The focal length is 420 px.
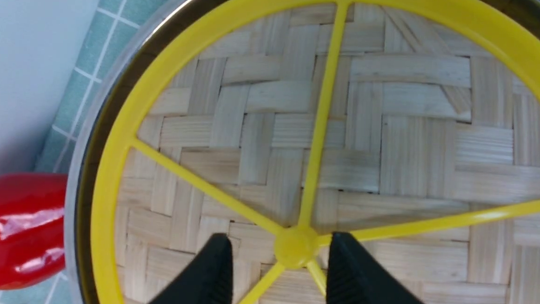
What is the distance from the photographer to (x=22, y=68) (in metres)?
0.28

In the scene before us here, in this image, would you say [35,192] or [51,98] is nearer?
[35,192]

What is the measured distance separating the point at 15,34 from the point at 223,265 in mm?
241

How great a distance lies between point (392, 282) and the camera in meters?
0.09

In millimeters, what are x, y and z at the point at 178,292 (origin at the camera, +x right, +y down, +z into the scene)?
(-18, 28, 82)

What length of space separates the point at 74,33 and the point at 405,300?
11.65 inches

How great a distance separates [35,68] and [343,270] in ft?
0.89

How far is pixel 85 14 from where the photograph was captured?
30.1 centimetres

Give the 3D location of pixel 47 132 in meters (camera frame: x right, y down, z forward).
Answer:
(-0.166, -0.014, 0.315)

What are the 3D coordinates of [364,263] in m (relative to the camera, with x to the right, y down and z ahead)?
(0.022, 0.025, 0.096)

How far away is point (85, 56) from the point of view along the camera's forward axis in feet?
0.97

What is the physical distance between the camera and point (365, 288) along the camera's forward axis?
0.278 feet

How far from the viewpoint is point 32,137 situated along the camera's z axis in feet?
1.00

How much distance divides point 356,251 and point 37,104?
0.28 meters

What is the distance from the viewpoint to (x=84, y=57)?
11.59 inches

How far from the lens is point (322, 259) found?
15.7cm

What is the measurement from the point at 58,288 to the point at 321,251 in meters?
0.23

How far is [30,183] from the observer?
256 mm
